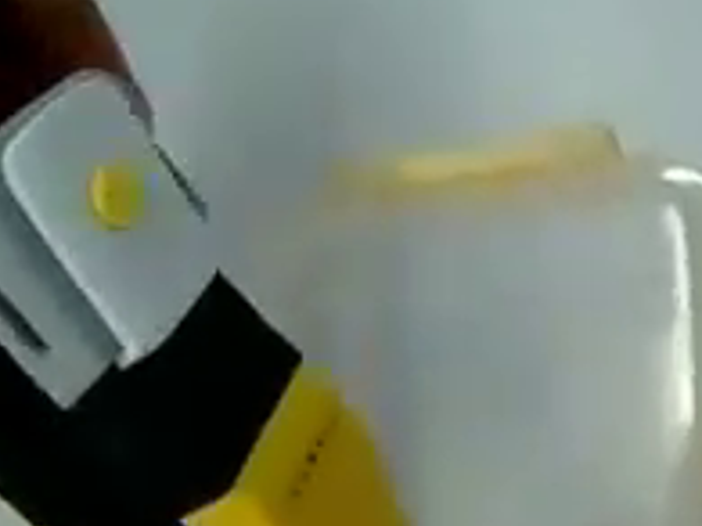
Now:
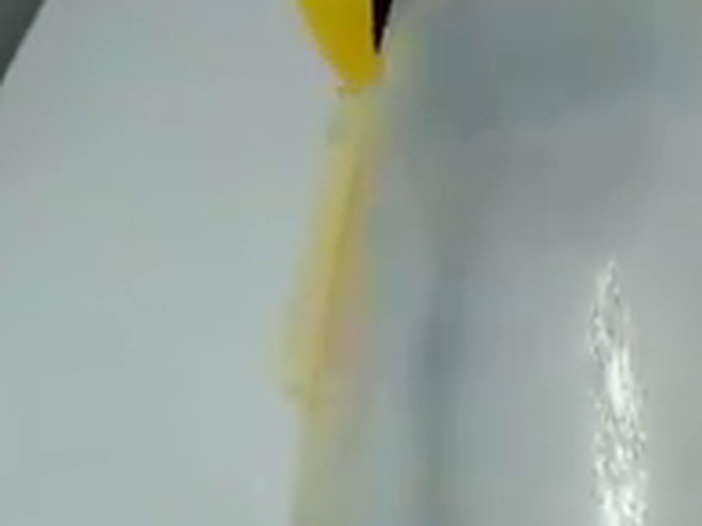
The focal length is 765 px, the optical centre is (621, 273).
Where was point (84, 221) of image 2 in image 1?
hidden
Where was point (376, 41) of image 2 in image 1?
hidden
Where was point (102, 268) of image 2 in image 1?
hidden
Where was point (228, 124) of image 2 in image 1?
hidden
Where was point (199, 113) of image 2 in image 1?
hidden
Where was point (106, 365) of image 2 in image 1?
out of view
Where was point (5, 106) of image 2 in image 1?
out of view
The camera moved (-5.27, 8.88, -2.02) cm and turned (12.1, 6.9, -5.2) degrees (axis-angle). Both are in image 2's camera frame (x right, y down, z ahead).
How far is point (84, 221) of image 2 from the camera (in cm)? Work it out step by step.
Match in image 1: hidden, so can't triangulate
Depth by eye ~ 22.0 cm
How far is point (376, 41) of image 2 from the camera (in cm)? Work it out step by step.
Match in image 1: hidden, so can't triangulate
Depth by eye ~ 16.9 cm
